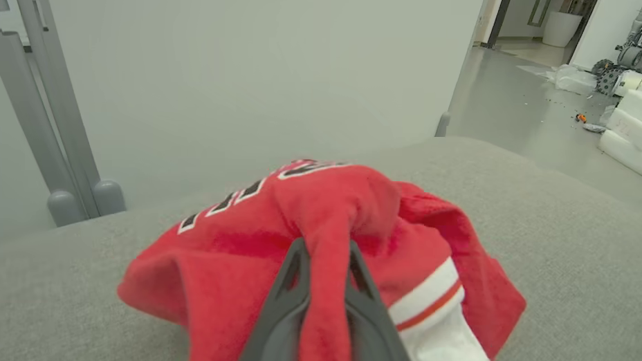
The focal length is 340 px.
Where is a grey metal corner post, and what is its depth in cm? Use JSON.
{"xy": [13, 14], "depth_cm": 38.5}
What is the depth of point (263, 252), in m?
0.12
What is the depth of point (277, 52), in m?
0.60
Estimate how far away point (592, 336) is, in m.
0.24
